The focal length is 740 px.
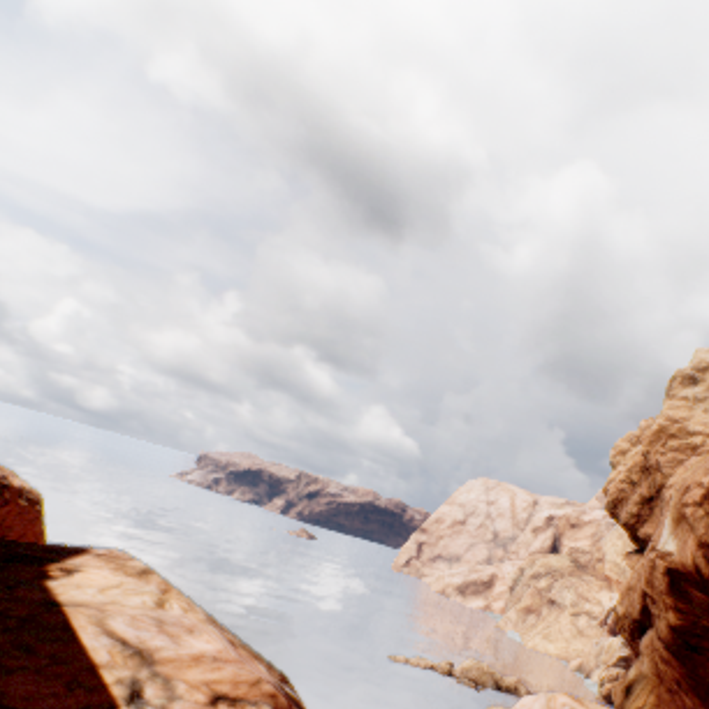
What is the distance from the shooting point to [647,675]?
1080 inches

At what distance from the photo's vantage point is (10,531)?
24487 millimetres

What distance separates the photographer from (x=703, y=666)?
24.2 m

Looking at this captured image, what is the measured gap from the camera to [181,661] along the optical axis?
41.6 feet

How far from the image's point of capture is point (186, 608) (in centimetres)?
1527

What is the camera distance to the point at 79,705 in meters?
10.8

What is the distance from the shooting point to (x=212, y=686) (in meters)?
12.3
